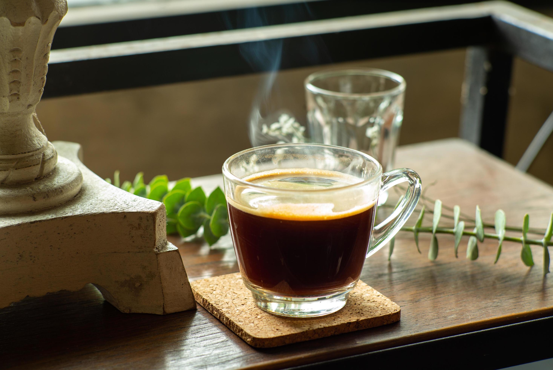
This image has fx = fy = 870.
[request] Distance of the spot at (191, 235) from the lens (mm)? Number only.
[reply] 609
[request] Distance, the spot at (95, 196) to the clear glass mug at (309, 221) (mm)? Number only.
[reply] 128
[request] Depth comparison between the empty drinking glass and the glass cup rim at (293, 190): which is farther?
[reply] empty drinking glass
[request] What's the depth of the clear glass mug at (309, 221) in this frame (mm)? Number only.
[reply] 455
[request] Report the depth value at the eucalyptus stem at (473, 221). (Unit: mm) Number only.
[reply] 615
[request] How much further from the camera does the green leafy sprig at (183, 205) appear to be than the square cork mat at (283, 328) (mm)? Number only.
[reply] 134
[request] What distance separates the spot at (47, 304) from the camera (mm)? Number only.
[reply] 509
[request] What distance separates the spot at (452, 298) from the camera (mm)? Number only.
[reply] 512
